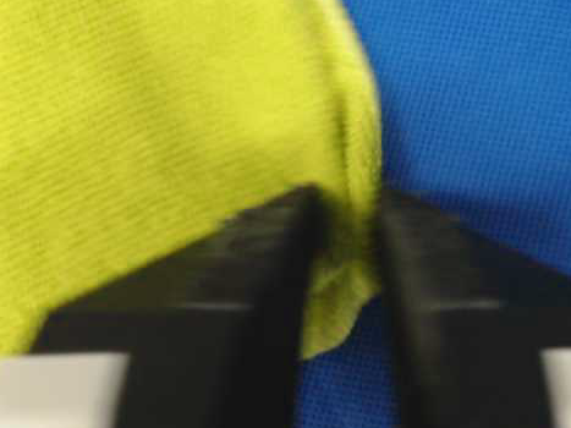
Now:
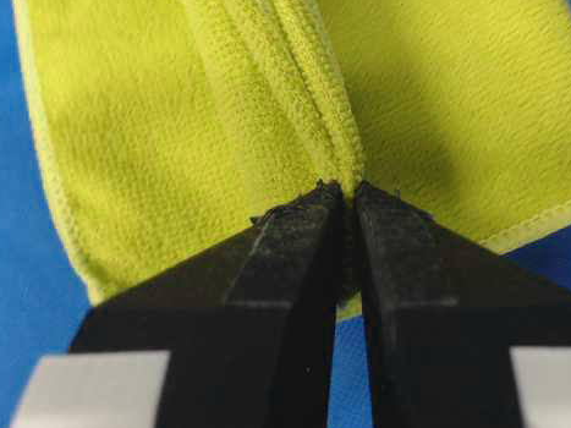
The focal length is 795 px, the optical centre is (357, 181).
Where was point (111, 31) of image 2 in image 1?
out of view
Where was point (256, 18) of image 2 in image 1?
out of view
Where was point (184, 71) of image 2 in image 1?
out of view
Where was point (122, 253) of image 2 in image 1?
out of view
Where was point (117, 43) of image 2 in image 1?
out of view
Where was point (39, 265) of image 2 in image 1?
out of view
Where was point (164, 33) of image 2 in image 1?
out of view
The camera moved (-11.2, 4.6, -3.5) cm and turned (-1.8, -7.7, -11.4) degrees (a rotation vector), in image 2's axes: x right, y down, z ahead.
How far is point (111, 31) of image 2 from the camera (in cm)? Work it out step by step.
Same point in image 1: out of view, so can't triangulate
Depth by eye ≈ 18.8 cm
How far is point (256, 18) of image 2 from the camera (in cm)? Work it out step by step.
Same point in image 1: out of view, so can't triangulate
Depth by eye ≈ 17.3 cm
